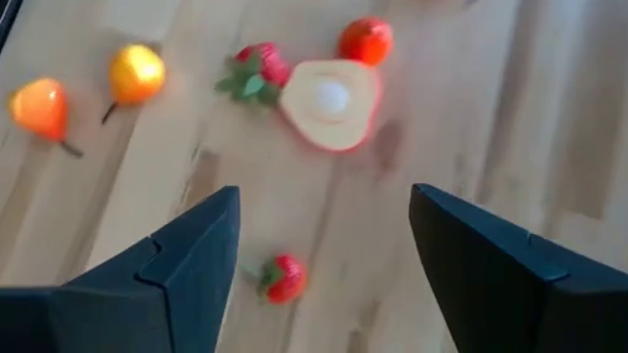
wrist camera vertical offset from the tool axis to the yellow fruit seen at [135, 73]
Report lengths in cm. Positive means up.
Answer:
+0.6
Sideways distance, fingertips to the yellow fruit seen at [135, 73]? Report lengths in cm. Positive means left.
Answer:
+10.0
How much farther forward along the tool axis is the yellow fruit seen at [135, 73] than the fingertips? Report lengths in cm.
Answer:
12.5
